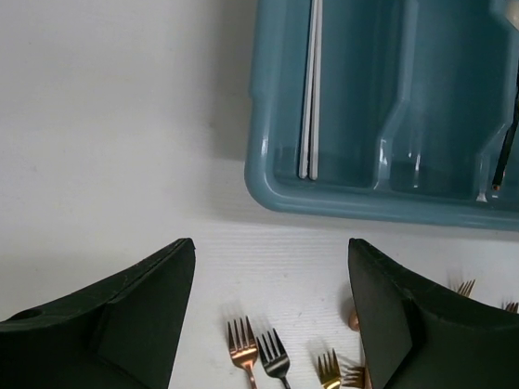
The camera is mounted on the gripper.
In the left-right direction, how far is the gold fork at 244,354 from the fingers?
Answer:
3.2 centimetres to the left
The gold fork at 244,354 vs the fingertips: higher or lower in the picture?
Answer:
lower
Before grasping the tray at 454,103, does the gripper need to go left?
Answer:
nope
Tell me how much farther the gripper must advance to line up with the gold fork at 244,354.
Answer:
3.0 centimetres
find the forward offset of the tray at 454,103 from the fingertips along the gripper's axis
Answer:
26.1 centimetres
